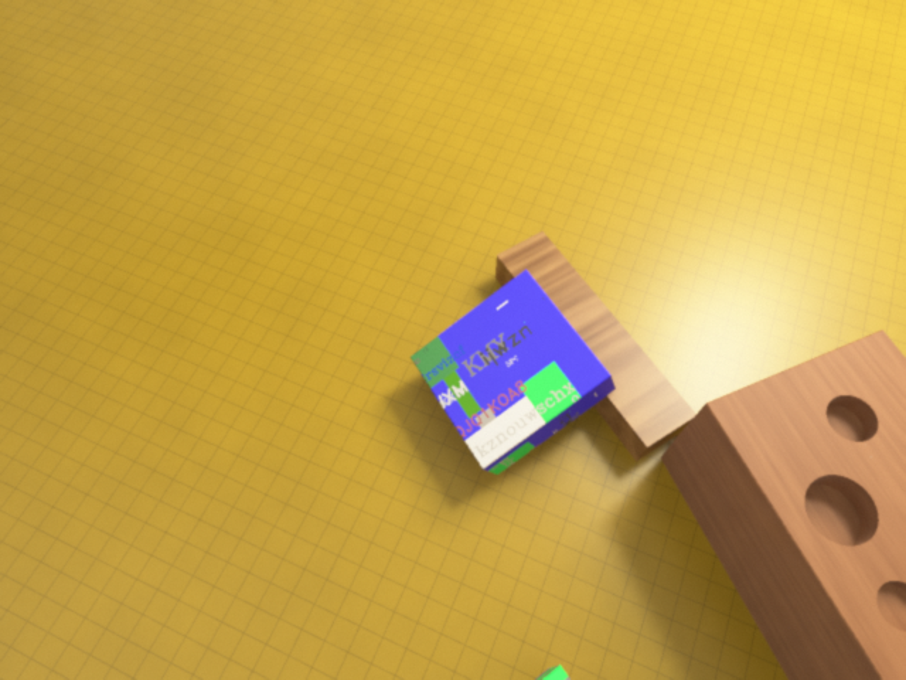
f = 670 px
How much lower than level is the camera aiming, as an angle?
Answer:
62 degrees.
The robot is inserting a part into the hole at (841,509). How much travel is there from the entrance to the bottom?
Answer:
14 mm.
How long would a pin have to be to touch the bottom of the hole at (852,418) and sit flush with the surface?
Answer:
11 mm.
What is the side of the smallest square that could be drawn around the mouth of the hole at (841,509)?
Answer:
28 mm.
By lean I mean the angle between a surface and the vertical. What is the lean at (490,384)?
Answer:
70 degrees.
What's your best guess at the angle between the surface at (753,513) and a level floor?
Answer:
90 degrees.
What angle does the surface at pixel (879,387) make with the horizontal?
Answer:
0 degrees.
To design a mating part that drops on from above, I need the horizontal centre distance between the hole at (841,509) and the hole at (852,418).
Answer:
41 mm.
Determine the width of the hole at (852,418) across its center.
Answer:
21 mm.
